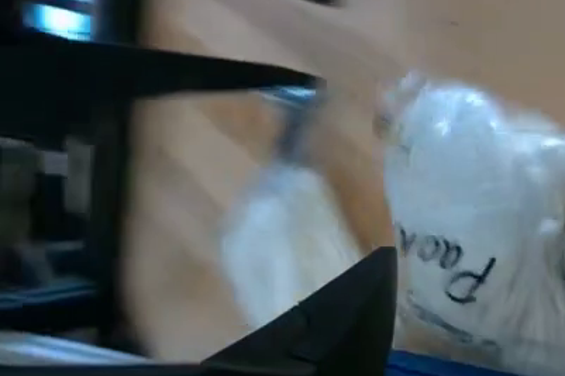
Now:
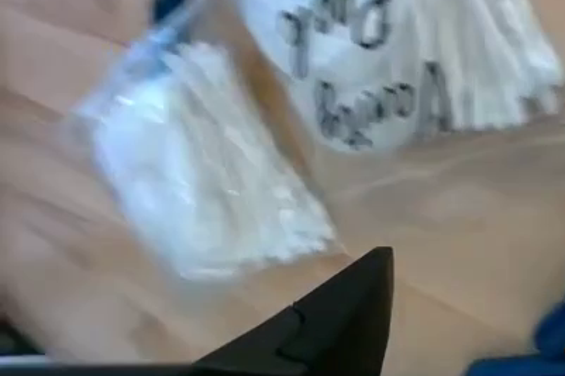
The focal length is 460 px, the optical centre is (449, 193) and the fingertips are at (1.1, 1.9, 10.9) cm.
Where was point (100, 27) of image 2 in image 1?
[244, 134]
